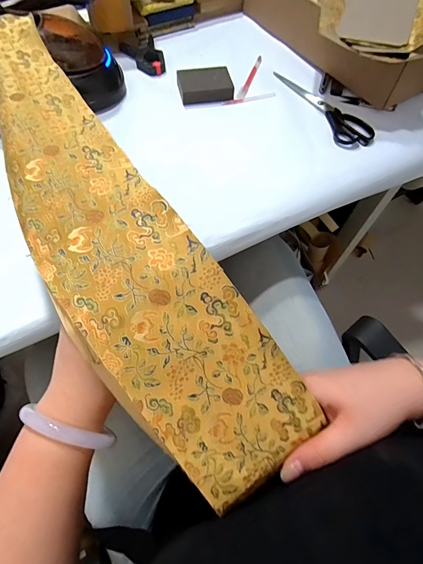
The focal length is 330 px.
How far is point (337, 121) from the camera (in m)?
0.616
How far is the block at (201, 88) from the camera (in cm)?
63.3
